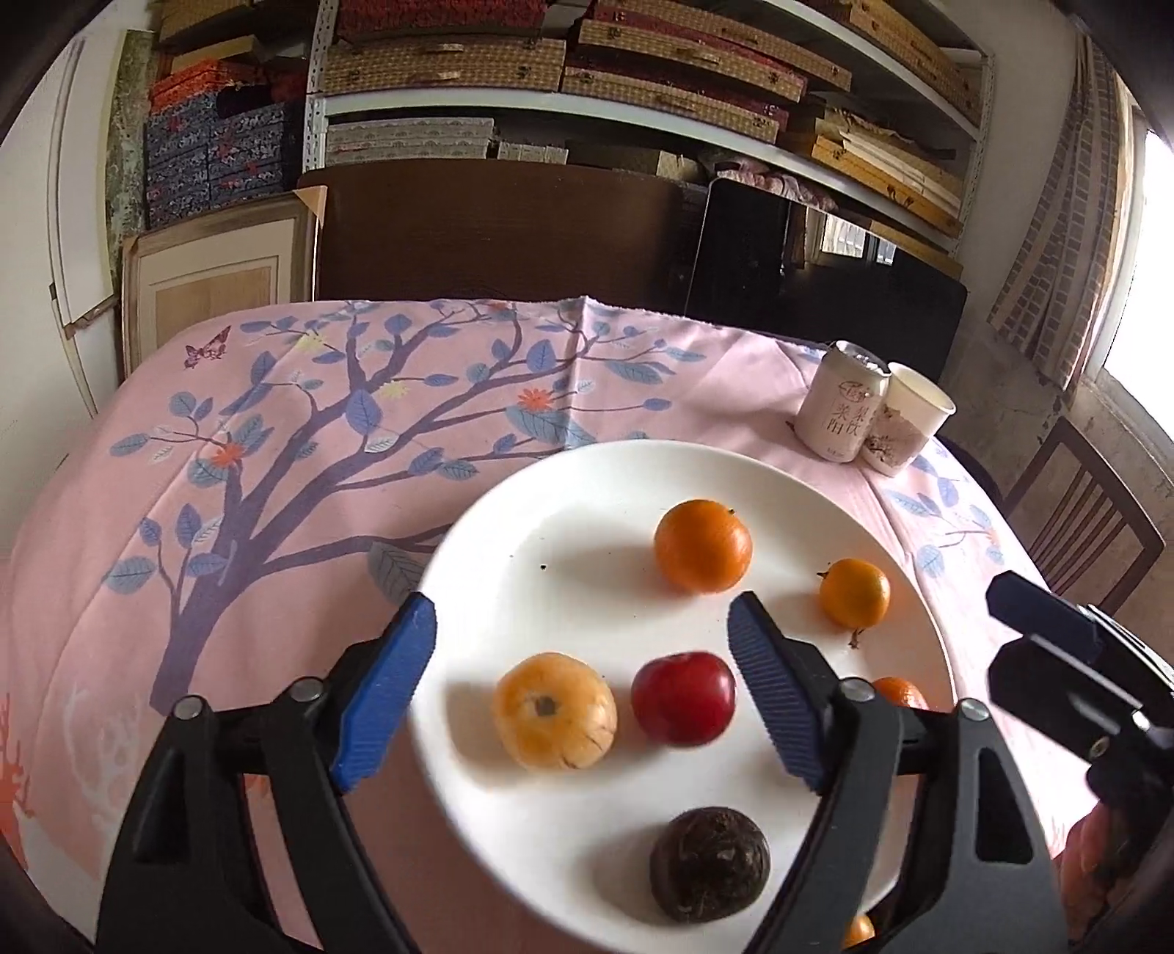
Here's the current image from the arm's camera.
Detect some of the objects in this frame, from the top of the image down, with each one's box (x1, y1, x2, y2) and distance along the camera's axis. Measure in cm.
1. paper cup: [861, 363, 956, 476], 28.9 cm
2. white plate: [410, 440, 954, 954], 21.6 cm
3. small orange fruit: [654, 499, 753, 593], 19.1 cm
4. small orange fruit: [819, 558, 891, 648], 19.0 cm
5. small orange fruit: [492, 652, 617, 770], 13.0 cm
6. small orange fruit: [872, 677, 928, 710], 13.7 cm

